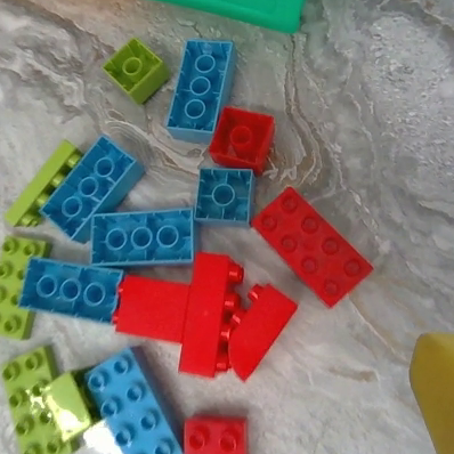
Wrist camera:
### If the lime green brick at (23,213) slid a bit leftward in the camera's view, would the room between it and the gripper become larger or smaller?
Larger.

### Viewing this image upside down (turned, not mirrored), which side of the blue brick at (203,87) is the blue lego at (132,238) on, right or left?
Right.

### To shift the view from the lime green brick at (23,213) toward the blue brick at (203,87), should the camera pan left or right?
Right.

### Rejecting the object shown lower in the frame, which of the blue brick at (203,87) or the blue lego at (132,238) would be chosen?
The blue brick.

